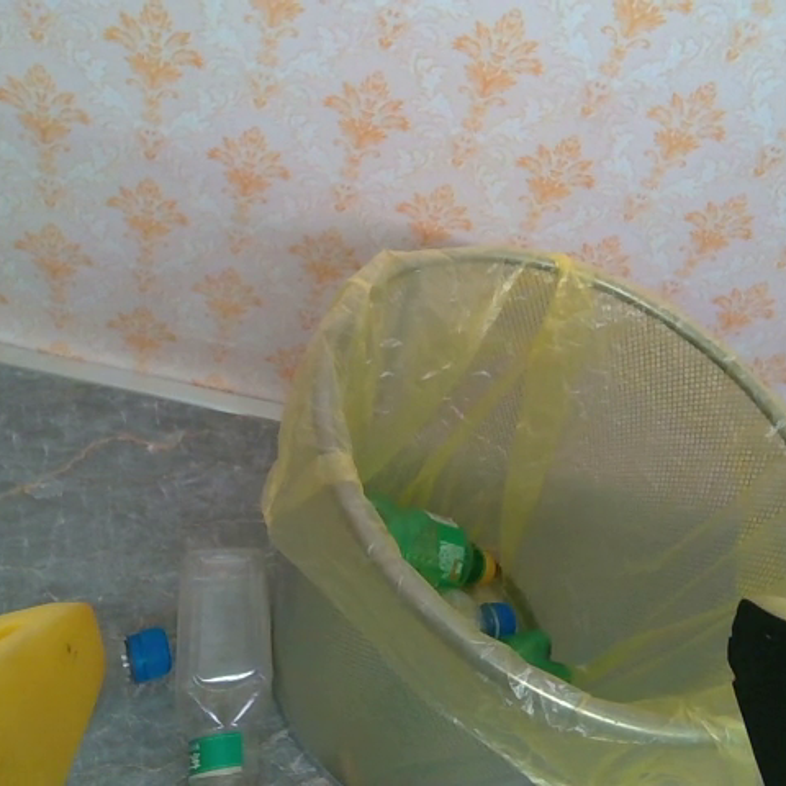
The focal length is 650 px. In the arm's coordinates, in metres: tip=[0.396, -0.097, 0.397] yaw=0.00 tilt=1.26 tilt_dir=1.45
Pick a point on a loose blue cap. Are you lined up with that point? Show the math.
Loose blue cap: pixel (144, 650)
Going straight down, the gripper lands: below the picture
Error right in the picture ≈ -0.055 m
Error up in the picture ≈ 0.126 m
Picture right, in the arm's axes = (cos(yaw), sin(yaw)) = (cos(0.00), sin(0.00)) = (1.000, 0.000)
Picture up, in the arm's axes = (-sin(yaw), cos(yaw)) = (0.000, 1.000)
Move = error right × picture right + error up × picture up = -0.055 × (1.000, 0.000) + 0.126 × (0.000, 1.000) = (-0.055, 0.126) m
Goal = tip + move = (0.396, -0.097) + (-0.055, 0.126) = (0.341, 0.029) m
Distance to move = √((-0.055)² + 0.126²) = 0.137 m
Lined up (within 0.02 m)? 0.137 ≥ 0.02, so no
